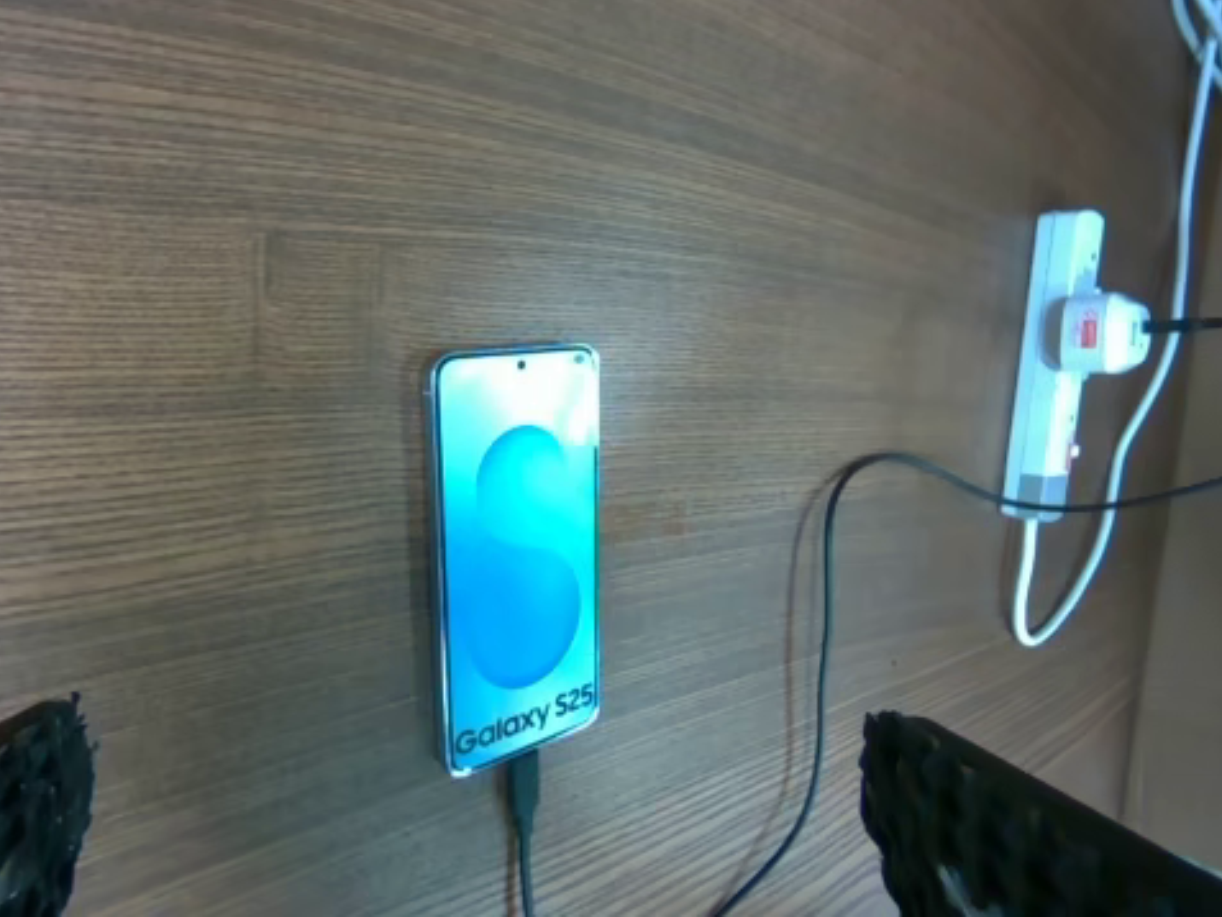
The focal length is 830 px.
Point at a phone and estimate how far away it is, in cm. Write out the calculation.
Position in the image: (511, 400)
Opposite edges: (512, 349), (512, 754)
Size in the image = 754 - 349 = 405 px
Physical size ~ 14.3 cm
Depth = focal length * physical size / size in the image = 830 * 14.3 / 405 = 29.3 cm
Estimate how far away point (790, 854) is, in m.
0.443
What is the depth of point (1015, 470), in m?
0.556
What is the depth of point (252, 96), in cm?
22.2
